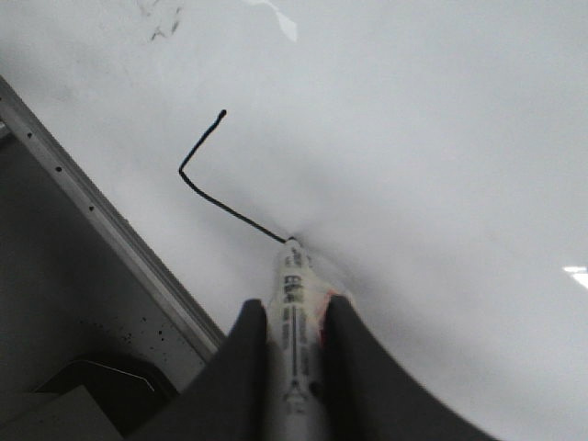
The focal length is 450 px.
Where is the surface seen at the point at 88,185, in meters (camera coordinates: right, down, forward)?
(-0.118, -0.015, 0.256)

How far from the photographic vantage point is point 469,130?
0.16 metres

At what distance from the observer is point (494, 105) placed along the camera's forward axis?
0.507ft

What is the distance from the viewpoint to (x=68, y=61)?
0.803ft

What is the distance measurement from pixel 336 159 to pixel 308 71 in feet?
0.12

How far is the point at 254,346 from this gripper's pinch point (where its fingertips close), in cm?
3.1

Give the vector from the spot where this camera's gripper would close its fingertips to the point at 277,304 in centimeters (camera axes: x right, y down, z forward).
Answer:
(-0.6, -0.7, 0.1)

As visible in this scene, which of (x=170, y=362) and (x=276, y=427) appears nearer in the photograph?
(x=276, y=427)

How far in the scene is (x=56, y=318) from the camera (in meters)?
0.99

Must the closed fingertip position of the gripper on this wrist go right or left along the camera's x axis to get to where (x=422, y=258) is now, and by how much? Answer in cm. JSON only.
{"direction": "right", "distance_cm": 4.8}

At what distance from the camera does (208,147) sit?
0.21 m

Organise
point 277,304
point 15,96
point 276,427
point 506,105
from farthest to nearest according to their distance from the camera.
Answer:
point 15,96, point 506,105, point 277,304, point 276,427

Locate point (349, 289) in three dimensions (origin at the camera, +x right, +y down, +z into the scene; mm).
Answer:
(23, 34, 196)

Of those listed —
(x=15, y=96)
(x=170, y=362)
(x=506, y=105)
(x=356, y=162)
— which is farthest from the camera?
(x=170, y=362)

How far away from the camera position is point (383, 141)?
175 millimetres

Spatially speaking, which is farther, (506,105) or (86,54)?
(86,54)

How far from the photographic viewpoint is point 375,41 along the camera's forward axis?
0.17 metres

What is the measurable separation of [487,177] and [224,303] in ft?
0.45

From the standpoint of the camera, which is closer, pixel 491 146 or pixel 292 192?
pixel 491 146

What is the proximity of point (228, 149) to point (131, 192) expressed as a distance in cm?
6.8

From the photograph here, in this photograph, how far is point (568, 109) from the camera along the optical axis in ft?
0.48

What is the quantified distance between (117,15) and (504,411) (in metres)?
0.25

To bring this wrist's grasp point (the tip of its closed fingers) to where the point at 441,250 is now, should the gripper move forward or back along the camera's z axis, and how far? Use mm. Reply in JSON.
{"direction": "forward", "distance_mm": 56}

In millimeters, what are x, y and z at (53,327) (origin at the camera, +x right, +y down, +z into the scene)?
(-534, 255, 994)

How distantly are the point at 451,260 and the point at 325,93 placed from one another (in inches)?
3.24

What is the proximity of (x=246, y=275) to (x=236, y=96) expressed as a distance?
84 mm

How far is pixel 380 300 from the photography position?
190mm
